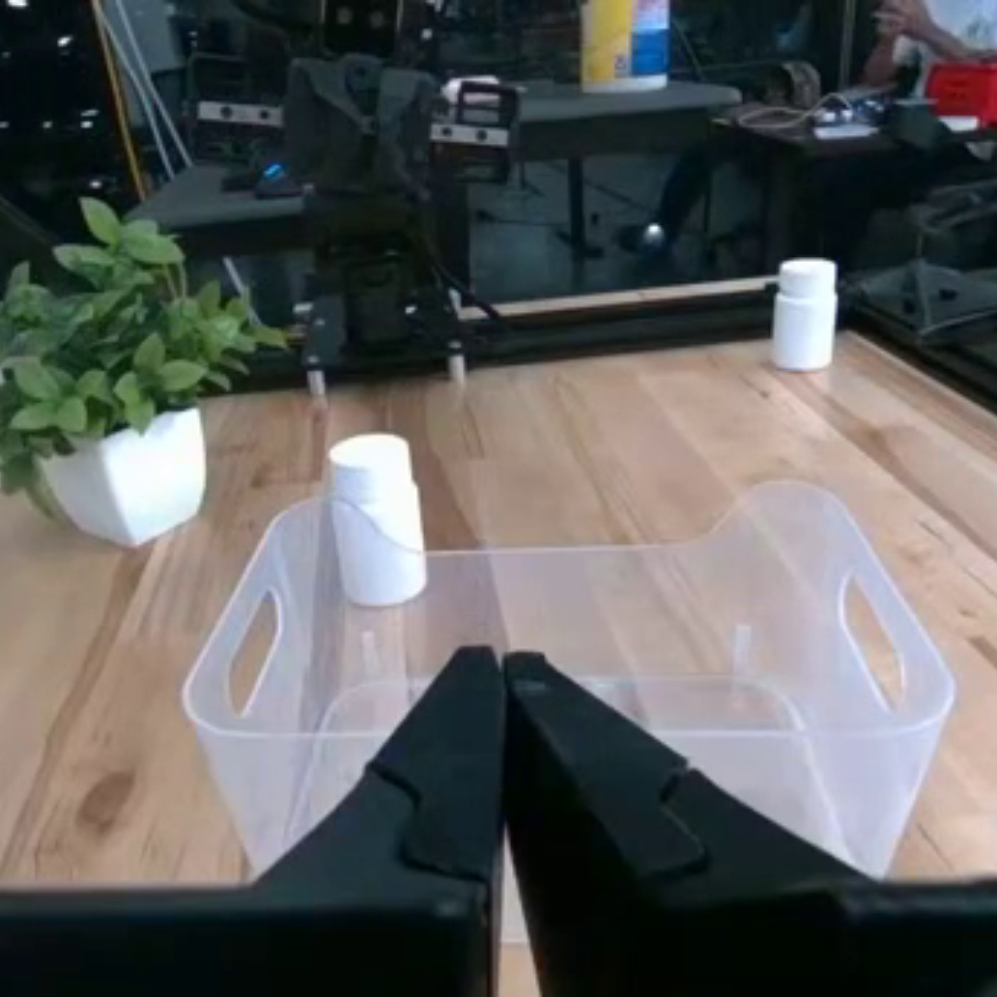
The plant lies to the gripper's left.
The remaining forward travel before the fingers are even with the plant is 0.36m.
